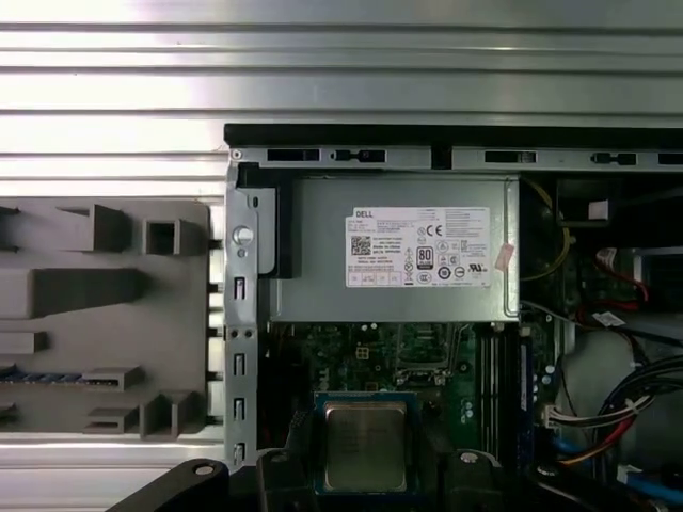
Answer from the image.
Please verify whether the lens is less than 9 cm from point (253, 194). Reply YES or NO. NO
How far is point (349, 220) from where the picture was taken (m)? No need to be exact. 0.23 m
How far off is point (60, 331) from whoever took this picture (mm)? 373 mm
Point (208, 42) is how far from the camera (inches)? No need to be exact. 15 in
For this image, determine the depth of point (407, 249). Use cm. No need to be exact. 23 cm
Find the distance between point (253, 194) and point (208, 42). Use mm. 254 mm
